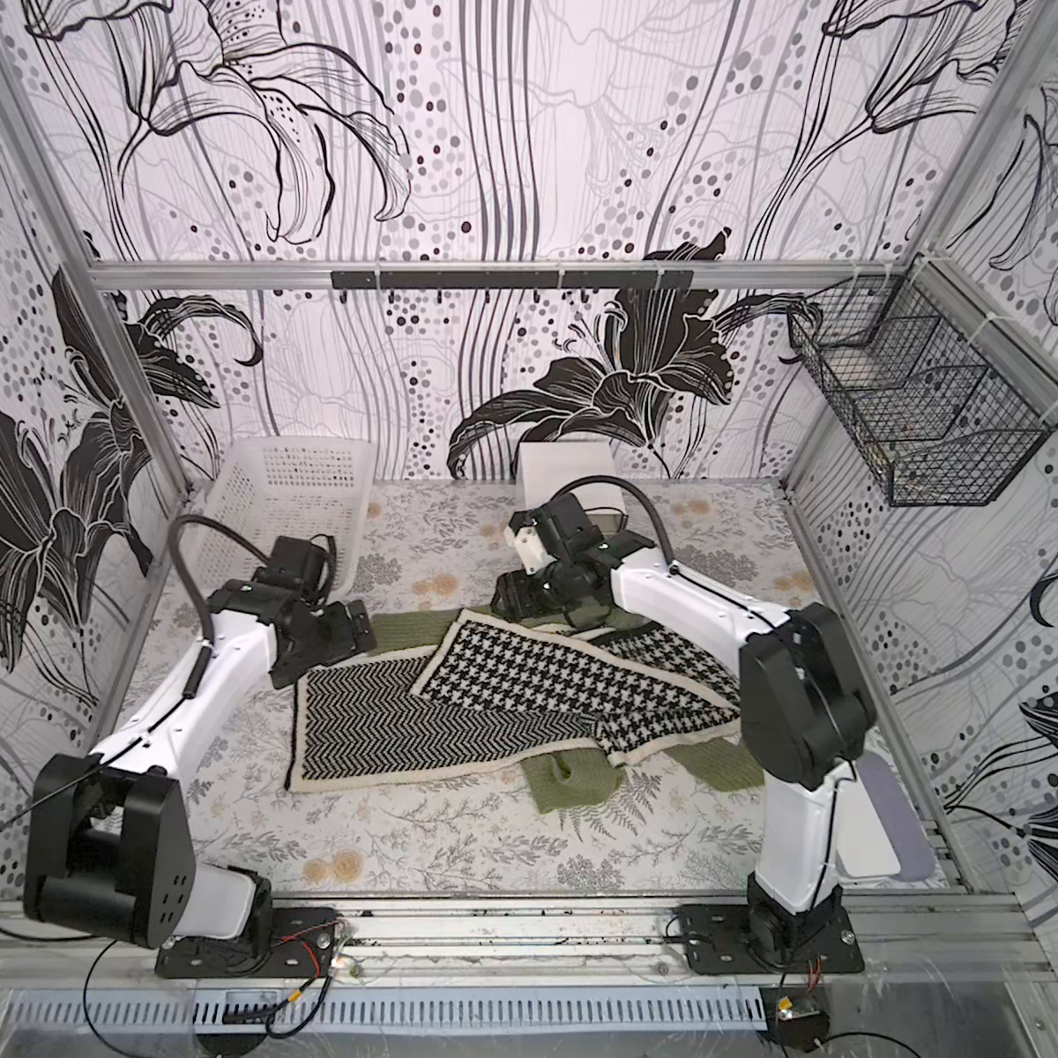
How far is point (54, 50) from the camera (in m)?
0.739
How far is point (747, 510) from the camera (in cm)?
119.4
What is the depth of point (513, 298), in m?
0.996
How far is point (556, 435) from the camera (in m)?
1.204
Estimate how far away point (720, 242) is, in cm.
92.9
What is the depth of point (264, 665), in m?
0.587
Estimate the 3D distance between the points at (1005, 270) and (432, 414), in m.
0.816
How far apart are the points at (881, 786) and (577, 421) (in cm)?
71.7
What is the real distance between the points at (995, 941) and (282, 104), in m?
1.308
